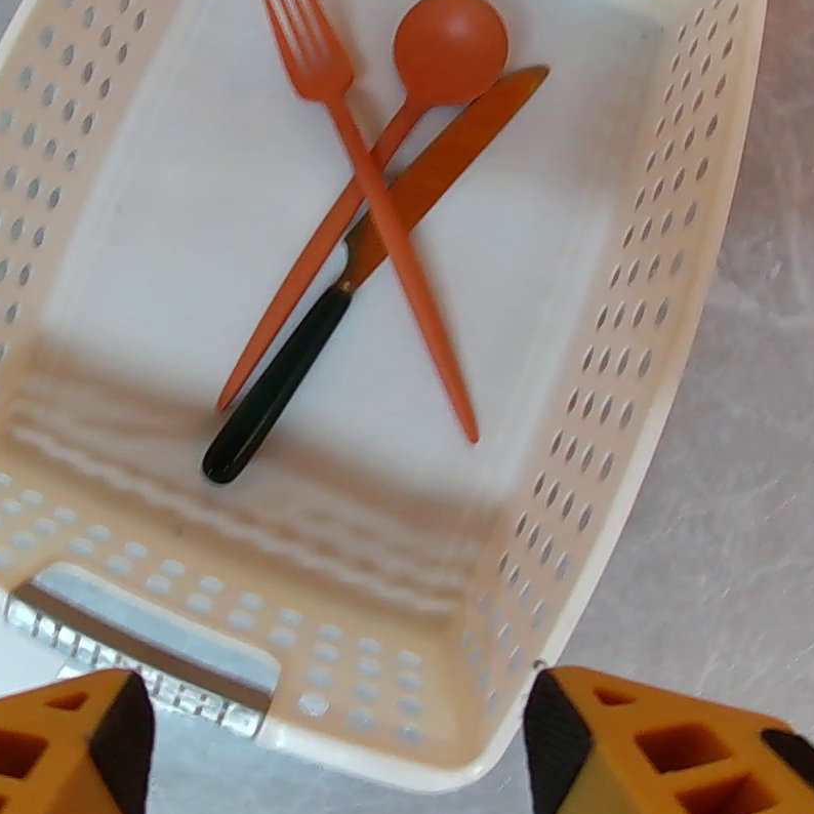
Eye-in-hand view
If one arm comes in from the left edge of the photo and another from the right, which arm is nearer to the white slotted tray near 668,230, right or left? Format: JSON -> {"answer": "right"}
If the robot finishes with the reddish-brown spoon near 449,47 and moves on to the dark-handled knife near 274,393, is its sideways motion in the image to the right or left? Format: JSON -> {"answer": "left"}
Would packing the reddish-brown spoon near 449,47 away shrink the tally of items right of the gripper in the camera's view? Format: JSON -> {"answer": "yes"}
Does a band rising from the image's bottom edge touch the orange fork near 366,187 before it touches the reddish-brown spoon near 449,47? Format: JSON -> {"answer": "yes"}
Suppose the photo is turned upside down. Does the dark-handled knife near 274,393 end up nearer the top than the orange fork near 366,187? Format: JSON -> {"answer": "yes"}
